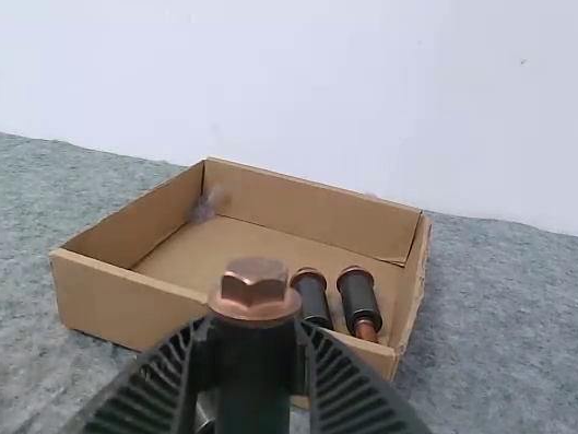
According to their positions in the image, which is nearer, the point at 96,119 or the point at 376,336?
the point at 376,336

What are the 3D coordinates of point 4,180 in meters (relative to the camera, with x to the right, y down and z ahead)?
(-0.217, -0.027, 0.377)

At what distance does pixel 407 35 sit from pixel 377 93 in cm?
4.6

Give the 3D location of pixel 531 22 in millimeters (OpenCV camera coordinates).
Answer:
(168, -135, 346)

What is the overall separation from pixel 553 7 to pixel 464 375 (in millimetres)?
260

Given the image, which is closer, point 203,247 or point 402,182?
point 203,247

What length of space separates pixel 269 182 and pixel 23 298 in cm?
15.8

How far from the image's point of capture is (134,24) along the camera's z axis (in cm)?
41.2

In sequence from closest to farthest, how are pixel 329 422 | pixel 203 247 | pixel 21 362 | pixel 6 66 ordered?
pixel 329 422 → pixel 21 362 → pixel 203 247 → pixel 6 66

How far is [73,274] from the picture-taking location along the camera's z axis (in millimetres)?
216

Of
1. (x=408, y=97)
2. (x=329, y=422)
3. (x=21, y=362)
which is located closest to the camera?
(x=329, y=422)

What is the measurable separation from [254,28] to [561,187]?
0.272 meters

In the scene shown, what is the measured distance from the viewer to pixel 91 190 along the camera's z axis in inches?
14.94

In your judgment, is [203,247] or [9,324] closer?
[9,324]

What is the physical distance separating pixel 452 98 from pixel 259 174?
166mm

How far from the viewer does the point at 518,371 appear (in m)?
0.244

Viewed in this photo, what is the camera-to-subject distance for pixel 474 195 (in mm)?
406

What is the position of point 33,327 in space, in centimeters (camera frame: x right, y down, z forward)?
(-12.1, 5.2, 23.2)

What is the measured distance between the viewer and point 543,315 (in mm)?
290

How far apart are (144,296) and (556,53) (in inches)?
12.76

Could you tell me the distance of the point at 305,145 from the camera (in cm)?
42.1

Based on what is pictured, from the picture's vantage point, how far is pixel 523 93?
366 millimetres

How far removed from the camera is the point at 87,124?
45.7cm
